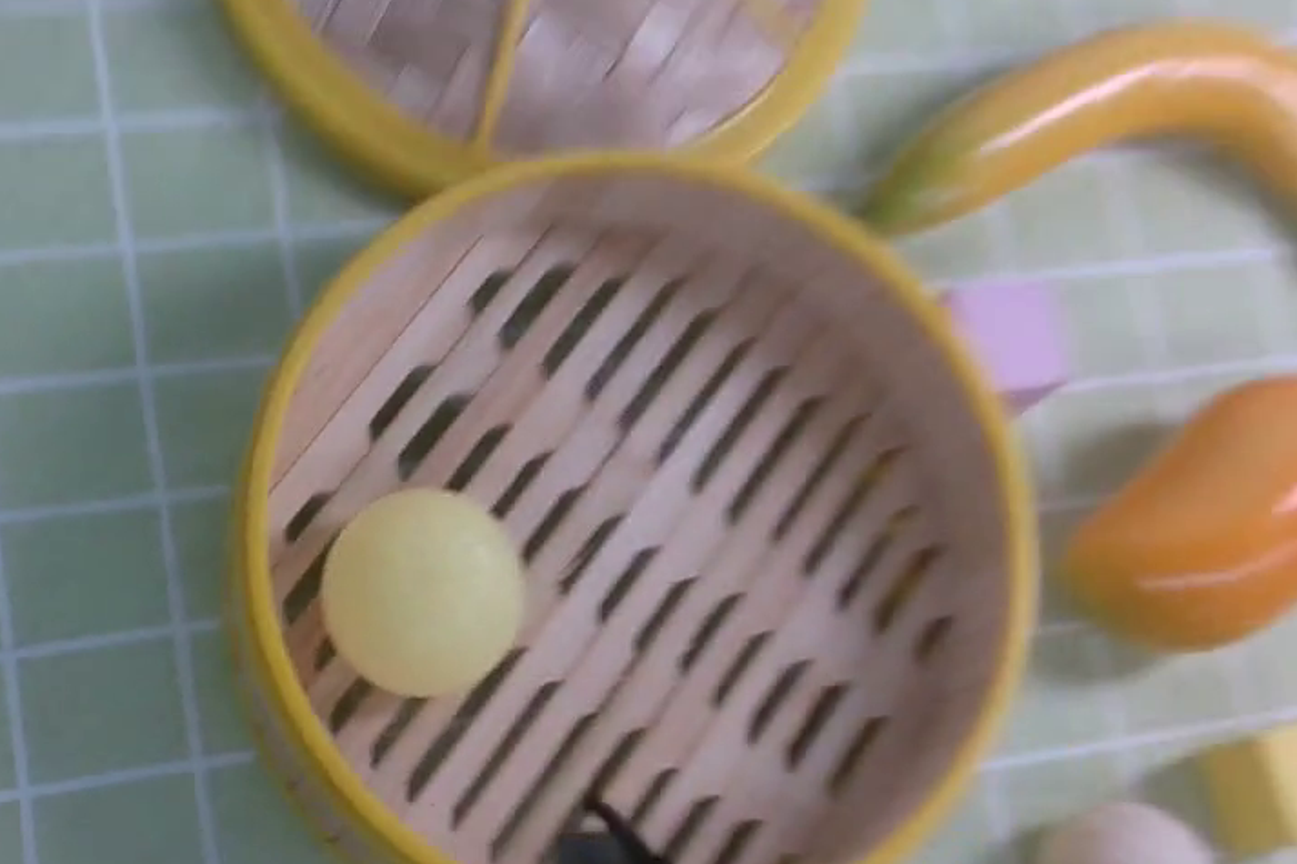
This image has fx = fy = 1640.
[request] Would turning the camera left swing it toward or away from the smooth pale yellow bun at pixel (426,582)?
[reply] toward
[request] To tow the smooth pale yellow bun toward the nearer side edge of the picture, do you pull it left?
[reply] yes
